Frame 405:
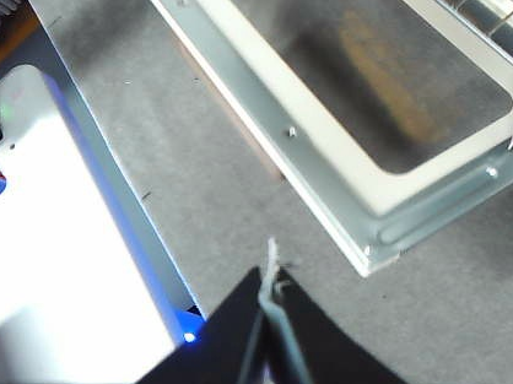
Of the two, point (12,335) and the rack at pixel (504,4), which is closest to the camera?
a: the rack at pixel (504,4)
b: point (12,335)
a
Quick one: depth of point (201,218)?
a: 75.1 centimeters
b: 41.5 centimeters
b
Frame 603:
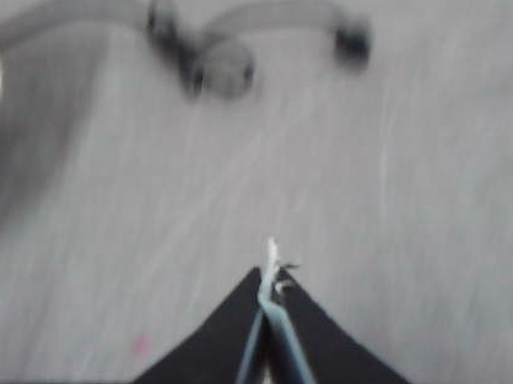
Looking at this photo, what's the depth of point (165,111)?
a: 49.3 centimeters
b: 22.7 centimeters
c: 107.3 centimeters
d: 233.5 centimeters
a
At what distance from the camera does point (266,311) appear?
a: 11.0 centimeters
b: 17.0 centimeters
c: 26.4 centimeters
a
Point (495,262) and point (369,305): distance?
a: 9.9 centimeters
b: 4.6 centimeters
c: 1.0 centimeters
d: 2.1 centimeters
a
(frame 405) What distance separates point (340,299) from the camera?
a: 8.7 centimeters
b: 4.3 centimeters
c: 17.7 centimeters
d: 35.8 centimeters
d
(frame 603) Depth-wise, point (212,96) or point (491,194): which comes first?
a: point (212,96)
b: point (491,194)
b
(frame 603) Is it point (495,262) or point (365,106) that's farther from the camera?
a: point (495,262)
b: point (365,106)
b
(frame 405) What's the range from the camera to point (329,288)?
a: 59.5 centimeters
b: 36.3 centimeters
b
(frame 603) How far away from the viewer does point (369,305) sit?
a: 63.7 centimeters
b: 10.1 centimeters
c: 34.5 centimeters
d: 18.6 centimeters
c
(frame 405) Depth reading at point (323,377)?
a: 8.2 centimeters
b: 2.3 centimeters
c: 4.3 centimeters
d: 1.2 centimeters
a
